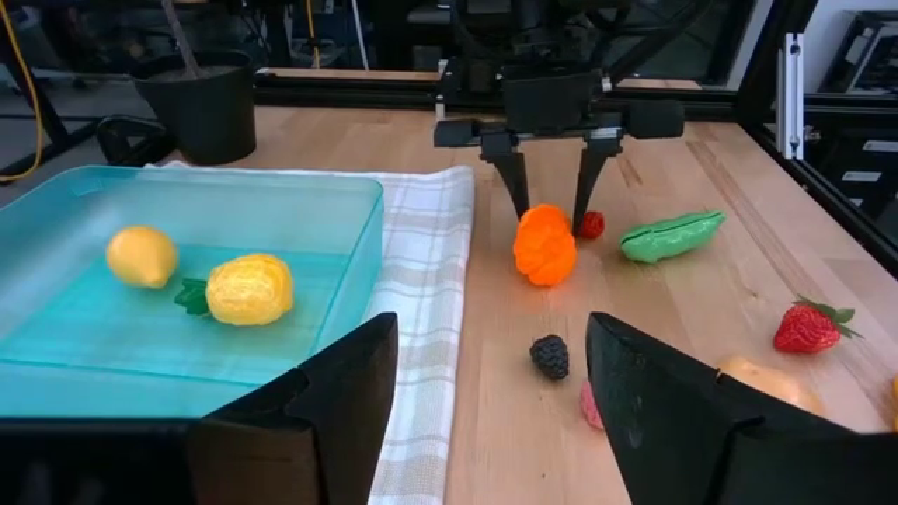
* **the yellow toy pineapple at (x=244, y=293) span across (centimeters):** 4.1
* **depth of the yellow toy pineapple at (x=244, y=293) (centimeters):** 28.2
